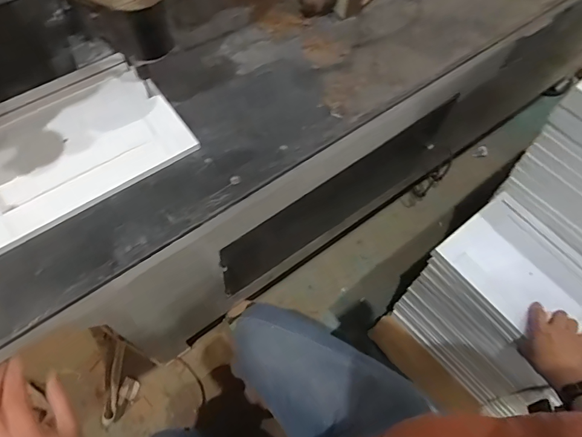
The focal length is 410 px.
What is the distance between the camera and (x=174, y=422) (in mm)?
1070

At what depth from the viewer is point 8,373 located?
378mm

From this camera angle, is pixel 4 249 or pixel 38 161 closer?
pixel 4 249

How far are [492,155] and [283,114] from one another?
1189mm

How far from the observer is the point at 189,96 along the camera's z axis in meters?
0.584

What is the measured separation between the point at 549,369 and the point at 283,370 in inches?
15.71

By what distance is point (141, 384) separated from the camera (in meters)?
1.078

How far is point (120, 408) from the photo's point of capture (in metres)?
1.050

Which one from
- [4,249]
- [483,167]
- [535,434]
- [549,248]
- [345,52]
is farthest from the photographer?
[483,167]

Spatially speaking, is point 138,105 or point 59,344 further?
point 59,344

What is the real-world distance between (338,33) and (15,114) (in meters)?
0.501

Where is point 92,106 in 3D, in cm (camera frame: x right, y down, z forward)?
(-28.0, -15.8, 55.4)

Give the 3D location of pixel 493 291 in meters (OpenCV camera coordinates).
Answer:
(0.367, 0.132, 0.764)

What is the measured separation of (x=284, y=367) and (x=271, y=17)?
56.7cm

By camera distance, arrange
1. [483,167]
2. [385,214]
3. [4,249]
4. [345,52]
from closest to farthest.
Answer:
1. [4,249]
2. [345,52]
3. [385,214]
4. [483,167]

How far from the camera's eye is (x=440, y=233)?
1420mm

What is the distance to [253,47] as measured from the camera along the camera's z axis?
64.0 cm

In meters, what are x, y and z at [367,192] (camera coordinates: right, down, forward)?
(0.237, -0.081, 1.293)

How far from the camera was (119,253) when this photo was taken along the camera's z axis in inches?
18.42

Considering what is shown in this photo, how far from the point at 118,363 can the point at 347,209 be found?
815 mm

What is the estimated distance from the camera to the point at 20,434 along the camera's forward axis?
352 mm

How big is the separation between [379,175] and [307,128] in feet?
2.395
